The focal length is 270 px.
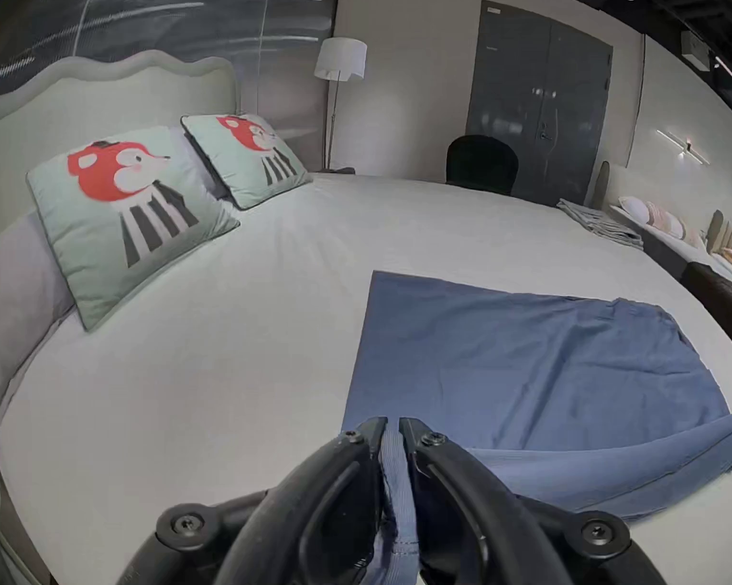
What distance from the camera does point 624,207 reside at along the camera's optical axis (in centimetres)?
173.5

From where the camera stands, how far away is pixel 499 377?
0.246 metres

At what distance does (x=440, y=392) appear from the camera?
0.236 metres

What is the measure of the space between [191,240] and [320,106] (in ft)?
7.346

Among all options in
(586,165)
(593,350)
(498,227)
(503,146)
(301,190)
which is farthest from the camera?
(586,165)

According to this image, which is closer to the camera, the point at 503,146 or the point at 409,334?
the point at 409,334

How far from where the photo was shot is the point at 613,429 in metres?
0.173

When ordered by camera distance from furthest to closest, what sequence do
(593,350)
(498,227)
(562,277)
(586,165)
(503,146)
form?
(586,165), (503,146), (498,227), (562,277), (593,350)

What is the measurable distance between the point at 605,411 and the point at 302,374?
32.5 cm

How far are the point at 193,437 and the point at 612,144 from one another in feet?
11.540

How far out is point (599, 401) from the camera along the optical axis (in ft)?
0.668

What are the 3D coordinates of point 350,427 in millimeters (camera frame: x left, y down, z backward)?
(15, 112, -209)

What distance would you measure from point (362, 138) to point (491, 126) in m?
1.237

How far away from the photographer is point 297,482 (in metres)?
0.063

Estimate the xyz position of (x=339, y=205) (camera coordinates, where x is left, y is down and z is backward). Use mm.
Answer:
(77, -246, -742)

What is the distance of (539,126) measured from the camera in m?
1.942

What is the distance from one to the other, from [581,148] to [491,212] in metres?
2.414

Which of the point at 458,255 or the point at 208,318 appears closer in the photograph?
the point at 208,318

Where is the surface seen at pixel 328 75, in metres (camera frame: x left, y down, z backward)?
(0.331, -1.609, -1.599)

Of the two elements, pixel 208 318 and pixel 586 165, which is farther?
pixel 586 165

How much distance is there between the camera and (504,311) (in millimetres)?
339

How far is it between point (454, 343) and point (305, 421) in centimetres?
17.9

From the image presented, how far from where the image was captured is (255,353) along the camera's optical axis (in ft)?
0.910
